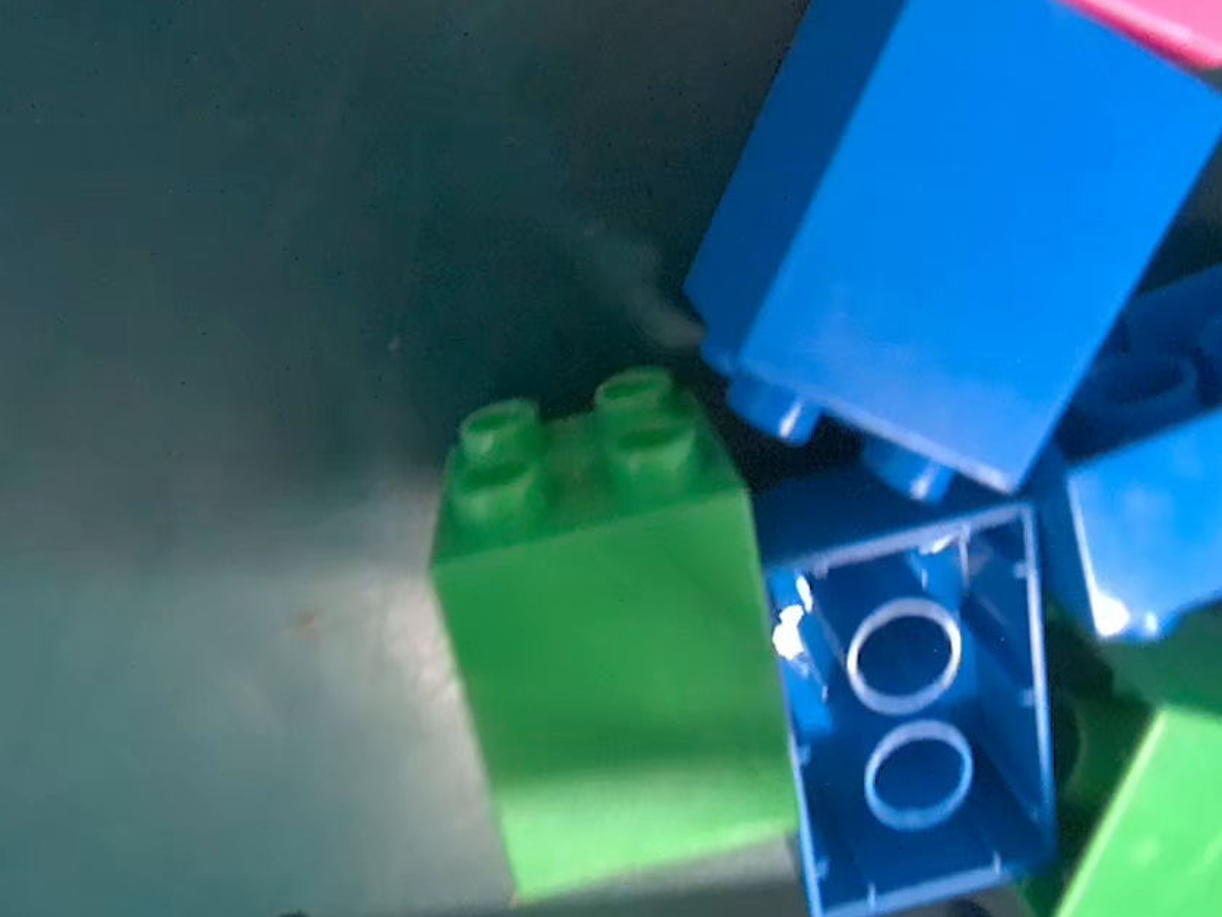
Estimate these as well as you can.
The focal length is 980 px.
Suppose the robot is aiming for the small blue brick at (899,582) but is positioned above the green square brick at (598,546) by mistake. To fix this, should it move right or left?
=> right
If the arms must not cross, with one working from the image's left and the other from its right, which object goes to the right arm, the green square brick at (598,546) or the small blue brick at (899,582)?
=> the small blue brick
